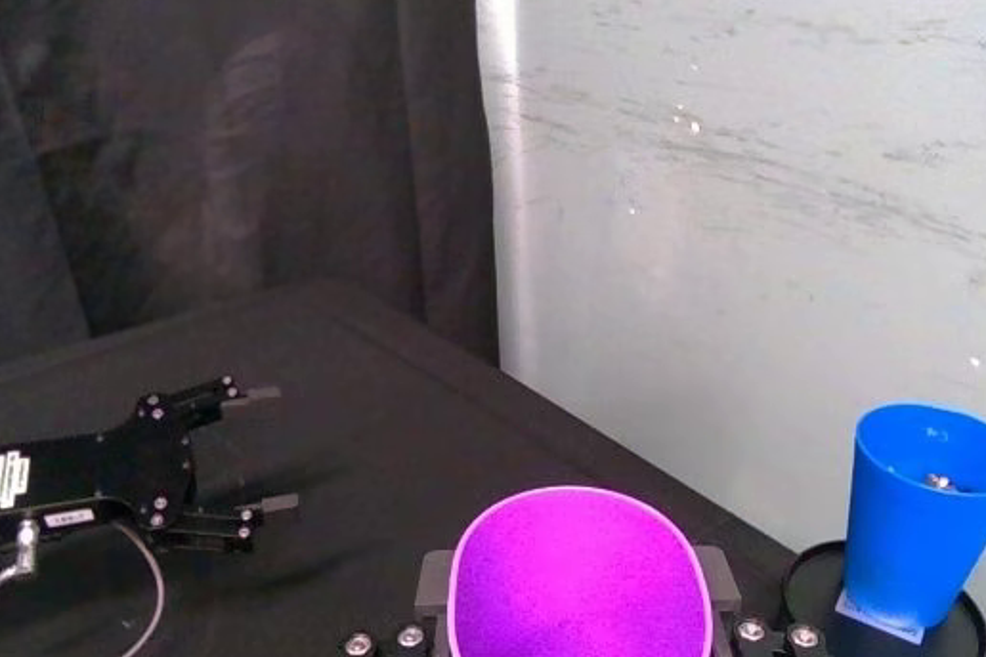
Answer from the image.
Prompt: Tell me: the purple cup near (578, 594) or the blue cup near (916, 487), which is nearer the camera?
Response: the purple cup

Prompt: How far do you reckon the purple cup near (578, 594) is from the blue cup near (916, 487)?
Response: 178 millimeters

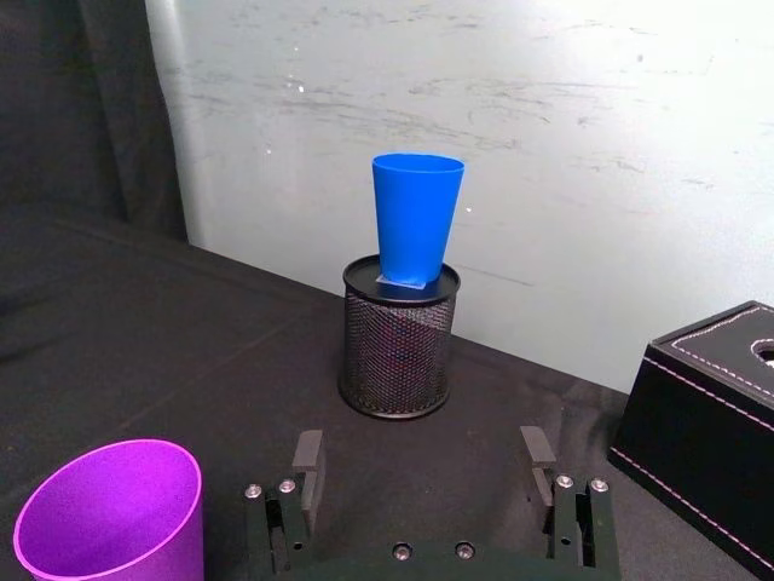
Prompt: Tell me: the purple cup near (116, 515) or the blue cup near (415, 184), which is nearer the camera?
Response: the purple cup

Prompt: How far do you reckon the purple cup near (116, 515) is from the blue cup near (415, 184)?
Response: 234 millimeters

